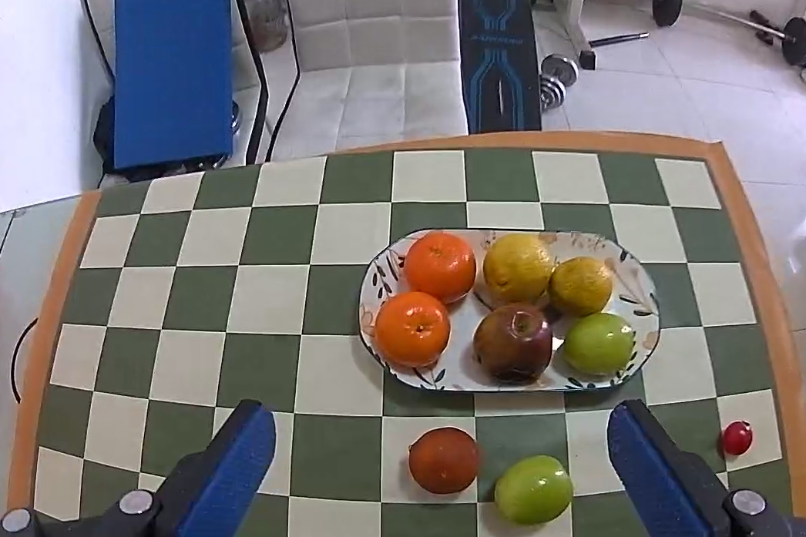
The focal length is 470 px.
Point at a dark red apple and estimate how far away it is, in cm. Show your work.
Pixel: (514, 335)
Opposite edges: (473, 343), (552, 343)
Apparent span = 552 − 473 = 79 px
Real span ≈ 6.4 cm
Distance from the camera = focal length × real span / apparent span = 470 × 6.4 / 79 = 38.1 cm
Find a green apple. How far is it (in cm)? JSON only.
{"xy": [535, 488], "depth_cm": 32.4}
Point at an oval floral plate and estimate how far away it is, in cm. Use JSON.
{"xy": [634, 300], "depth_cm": 43.5}
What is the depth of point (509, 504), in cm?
32.5
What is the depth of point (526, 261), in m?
0.403
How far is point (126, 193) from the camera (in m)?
0.529
